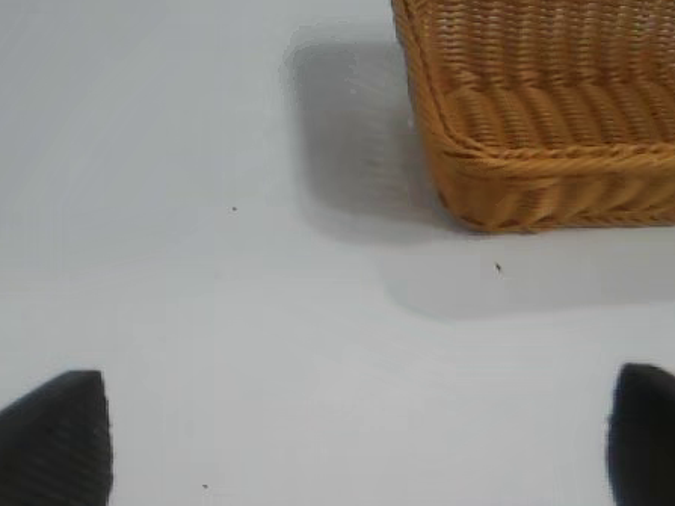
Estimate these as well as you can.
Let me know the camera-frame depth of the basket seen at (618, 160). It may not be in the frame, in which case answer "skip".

15.5 inches.

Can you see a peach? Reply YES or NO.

NO.

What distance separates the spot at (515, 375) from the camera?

16.4 inches.

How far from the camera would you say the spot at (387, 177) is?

20.0 inches.

